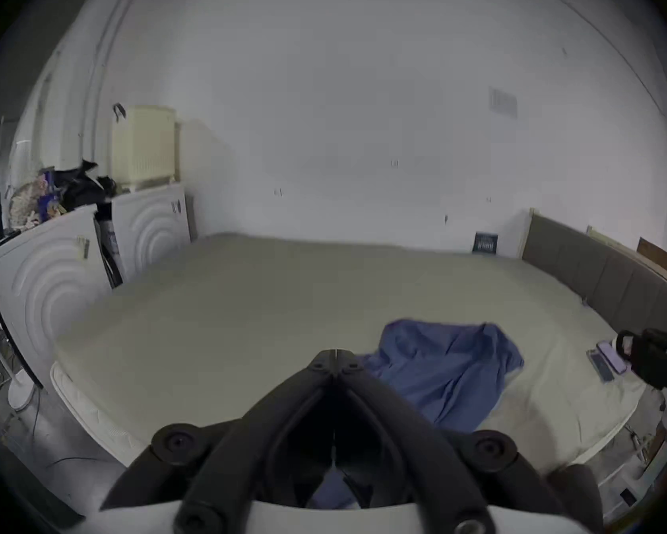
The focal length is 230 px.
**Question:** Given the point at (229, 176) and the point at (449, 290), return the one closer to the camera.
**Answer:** The point at (449, 290).

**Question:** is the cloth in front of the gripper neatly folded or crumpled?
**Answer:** it's crumpled up in a loose heap.

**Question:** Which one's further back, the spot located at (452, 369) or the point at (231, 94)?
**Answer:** The point at (231, 94).

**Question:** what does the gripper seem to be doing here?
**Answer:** it looks like it's about to pick up or fold the blue cloth on the bed.

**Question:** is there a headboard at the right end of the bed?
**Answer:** yes, there's a grey padded one on the right.

